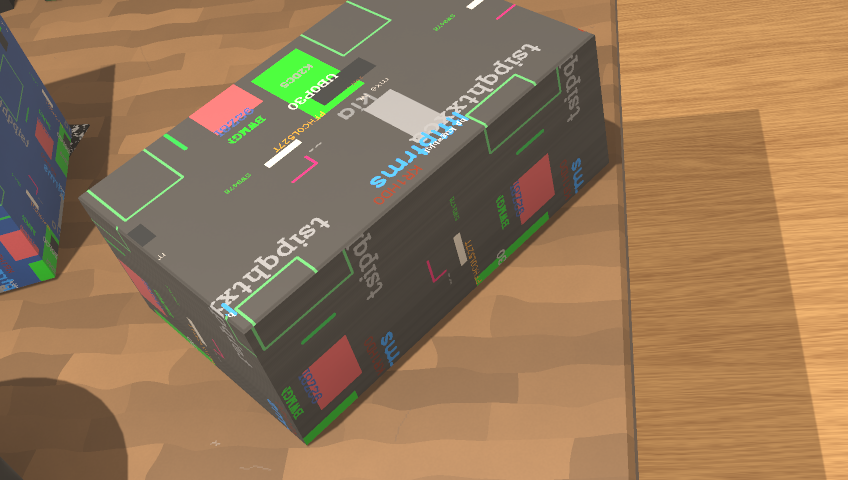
The spot at pixel (204, 29) vs the spot at pixel (288, 155), which is nearer the lens? The spot at pixel (288, 155)
what is distance of the box seen at (355, 191) to the camera
A rough figure will do. 307 millimetres
I want to know how far the spot at pixel (314, 68) is from the camera. A rough figure will do. 354 millimetres
